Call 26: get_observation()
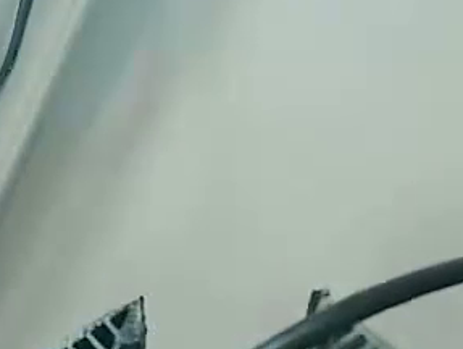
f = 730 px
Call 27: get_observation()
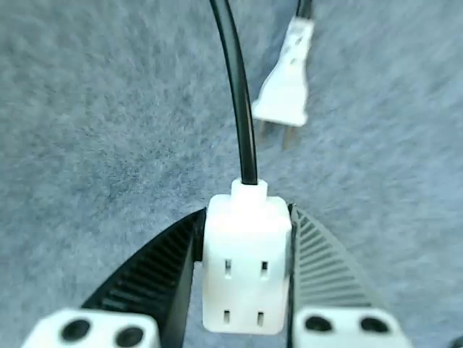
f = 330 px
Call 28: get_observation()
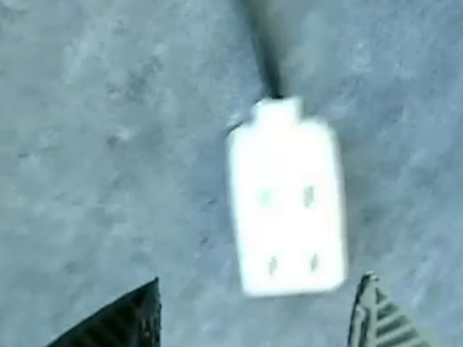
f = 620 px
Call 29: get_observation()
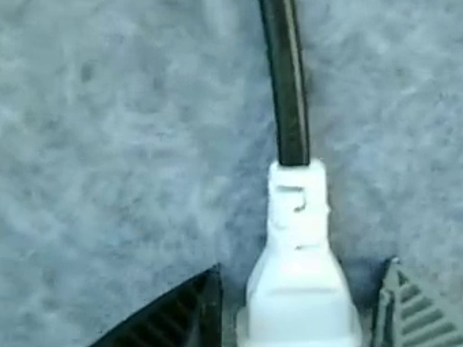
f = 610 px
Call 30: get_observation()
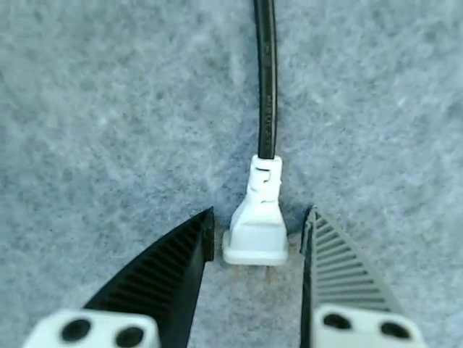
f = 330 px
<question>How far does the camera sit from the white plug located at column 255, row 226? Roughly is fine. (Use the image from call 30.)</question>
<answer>About 11 cm.</answer>
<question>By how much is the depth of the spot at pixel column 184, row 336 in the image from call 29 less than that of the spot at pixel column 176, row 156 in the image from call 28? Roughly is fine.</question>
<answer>8 cm.</answer>
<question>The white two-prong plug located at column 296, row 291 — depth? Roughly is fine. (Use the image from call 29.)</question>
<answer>About 11 cm.</answer>
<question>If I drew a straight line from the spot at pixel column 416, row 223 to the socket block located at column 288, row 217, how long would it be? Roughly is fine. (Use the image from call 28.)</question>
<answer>About 4 cm.</answer>
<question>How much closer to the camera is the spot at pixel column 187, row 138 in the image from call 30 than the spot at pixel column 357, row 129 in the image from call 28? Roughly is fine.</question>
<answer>8 cm.</answer>
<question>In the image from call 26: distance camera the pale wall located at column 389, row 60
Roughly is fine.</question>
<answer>About 25 cm.</answer>
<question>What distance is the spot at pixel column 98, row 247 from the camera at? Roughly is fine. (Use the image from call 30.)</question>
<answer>About 13 cm.</answer>
